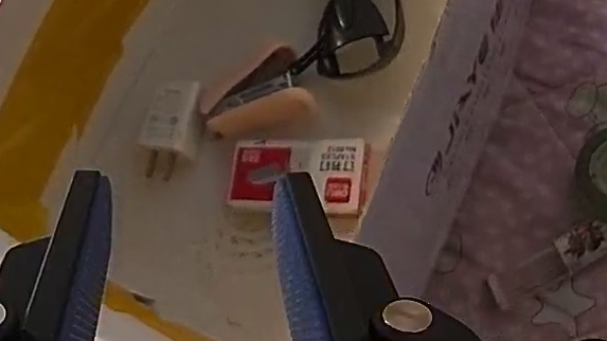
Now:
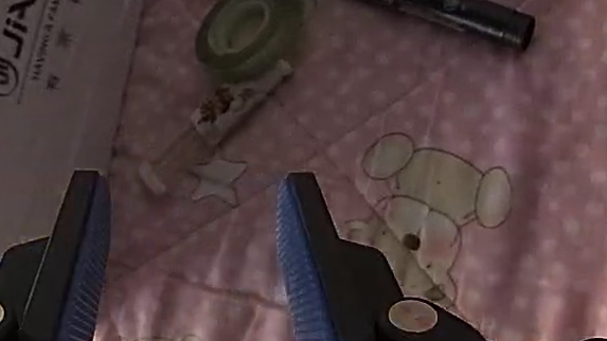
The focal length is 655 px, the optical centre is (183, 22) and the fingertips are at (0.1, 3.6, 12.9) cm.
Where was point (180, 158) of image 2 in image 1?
[527, 278]
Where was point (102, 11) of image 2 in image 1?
[489, 107]
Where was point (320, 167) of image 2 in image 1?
out of view
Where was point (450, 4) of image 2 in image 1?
out of view
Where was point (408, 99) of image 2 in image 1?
out of view
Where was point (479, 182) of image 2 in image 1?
out of view
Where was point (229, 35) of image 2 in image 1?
[603, 172]
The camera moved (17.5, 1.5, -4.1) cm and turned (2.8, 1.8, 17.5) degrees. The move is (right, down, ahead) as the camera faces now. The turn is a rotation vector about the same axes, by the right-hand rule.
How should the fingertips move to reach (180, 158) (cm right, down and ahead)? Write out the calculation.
Same point in image 1: (527, 278)
Lens distortion: too large to triangulate
Estimated depth ≈ 28.7 cm
Right of the camera = (x − centre x) × depth ÷ focal length = (180 − 183) × 28.7 ÷ 655 = -0.1 cm
Down from the camera = (y − centre y) × depth ÷ focal length = (158 − 22) × 28.7 ÷ 655 = 6.0 cm
Offset = (right, down, depth) − fingertips = (-0.1, 6.0, 28.7) − (0.1, 3.6, 12.9) = (-0.2, 2.4, 15.8) cm
Between the fingers? no
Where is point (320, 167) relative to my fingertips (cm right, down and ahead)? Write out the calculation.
Same point in image 1: out of view, so can't triangulate
Estimated depth ≈ 24.6 cm
Right of the camera ≈ 5.3 cm
Down from the camera ≈ 5.7 cm
Offset = (right, down, depth) − fingertips = (5.3, 5.7, 24.6) − (0.1, 3.6, 12.9) = (5.2, 2.1, 11.7) cm
Between the fingers? no
